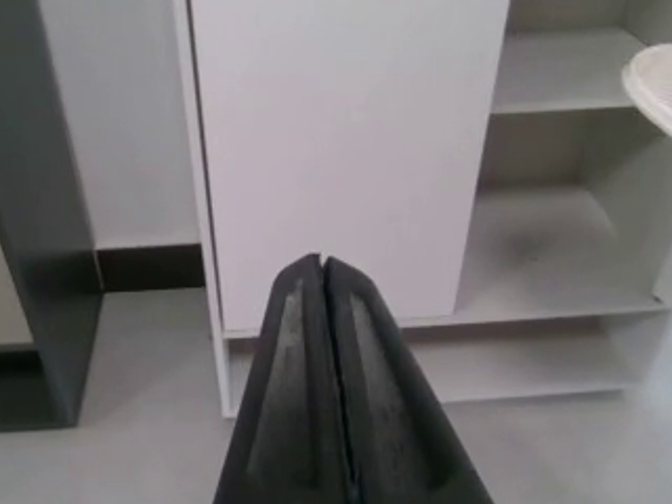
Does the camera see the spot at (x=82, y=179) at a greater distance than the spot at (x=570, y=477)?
Yes.
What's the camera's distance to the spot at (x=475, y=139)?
~63.4 cm.
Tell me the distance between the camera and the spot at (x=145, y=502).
~70.9 cm.
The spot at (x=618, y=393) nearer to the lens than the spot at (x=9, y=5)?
No.
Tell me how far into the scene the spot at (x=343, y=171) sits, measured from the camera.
~63.2 cm.
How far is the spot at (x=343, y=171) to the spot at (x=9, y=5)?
~37.1 cm.
